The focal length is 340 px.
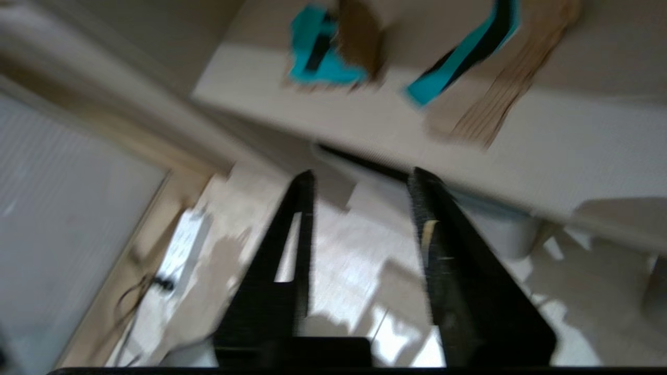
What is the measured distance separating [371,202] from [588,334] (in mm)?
400

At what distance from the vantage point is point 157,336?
0.916 m

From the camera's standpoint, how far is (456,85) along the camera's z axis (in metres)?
0.212

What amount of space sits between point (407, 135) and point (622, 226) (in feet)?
0.400

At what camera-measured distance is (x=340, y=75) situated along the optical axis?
0.861 ft

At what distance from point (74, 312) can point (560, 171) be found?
44.20 inches

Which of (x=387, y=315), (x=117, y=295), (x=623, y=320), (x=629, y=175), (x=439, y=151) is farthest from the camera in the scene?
(x=117, y=295)

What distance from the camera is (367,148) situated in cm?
23.6

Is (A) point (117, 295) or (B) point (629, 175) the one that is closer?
(B) point (629, 175)

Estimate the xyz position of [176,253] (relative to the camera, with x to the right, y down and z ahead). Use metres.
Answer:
(-0.442, 0.185, 0.940)

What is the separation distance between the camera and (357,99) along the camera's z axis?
0.823 feet

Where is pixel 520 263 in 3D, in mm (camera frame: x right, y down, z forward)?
(292, 119, 525)

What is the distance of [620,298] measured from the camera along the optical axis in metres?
0.456

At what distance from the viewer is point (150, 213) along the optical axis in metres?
0.925

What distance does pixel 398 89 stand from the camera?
0.775 ft

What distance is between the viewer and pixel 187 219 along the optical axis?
0.956m

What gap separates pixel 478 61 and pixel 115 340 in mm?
1193

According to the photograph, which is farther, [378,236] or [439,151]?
[378,236]

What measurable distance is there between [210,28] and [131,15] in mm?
79

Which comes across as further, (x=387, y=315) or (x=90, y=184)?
(x=90, y=184)

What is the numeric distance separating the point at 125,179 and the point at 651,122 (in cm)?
97.1

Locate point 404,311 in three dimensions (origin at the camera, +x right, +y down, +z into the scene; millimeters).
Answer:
(128, 227, 616)

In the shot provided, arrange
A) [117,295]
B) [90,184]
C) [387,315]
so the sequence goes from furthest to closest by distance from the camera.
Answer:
[117,295], [90,184], [387,315]
